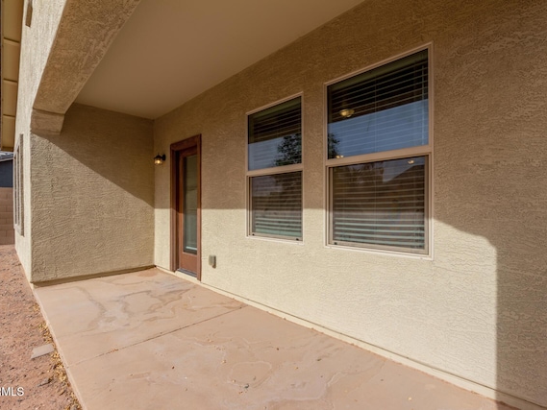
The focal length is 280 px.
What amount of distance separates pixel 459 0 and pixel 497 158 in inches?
46.6

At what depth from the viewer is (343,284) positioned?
2.64m

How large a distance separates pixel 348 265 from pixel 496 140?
4.73 feet

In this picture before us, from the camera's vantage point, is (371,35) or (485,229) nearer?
(485,229)

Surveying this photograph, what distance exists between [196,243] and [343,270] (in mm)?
2789

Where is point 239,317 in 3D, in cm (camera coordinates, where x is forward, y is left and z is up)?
(324, 39, -130)

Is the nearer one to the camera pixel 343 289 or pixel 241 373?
pixel 241 373

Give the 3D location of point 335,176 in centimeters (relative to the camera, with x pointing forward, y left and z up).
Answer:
(280, -61, 28)

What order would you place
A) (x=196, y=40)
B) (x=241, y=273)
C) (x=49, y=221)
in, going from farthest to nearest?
(x=49, y=221)
(x=241, y=273)
(x=196, y=40)

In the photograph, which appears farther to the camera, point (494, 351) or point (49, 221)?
point (49, 221)

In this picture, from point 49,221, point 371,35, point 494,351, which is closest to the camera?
point 494,351

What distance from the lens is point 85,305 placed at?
3.57 meters

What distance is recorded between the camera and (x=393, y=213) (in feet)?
7.95

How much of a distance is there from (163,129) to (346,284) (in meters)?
4.47

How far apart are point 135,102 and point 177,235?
2.43 metres

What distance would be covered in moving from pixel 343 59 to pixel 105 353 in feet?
11.3

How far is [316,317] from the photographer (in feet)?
9.41

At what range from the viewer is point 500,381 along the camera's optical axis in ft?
6.16

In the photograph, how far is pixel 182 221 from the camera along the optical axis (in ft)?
16.5

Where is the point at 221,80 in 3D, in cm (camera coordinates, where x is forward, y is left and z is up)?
(397, 74, 177)

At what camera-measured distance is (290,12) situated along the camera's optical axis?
2645 millimetres

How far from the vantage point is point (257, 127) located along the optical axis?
11.8 feet

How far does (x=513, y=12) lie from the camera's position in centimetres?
186
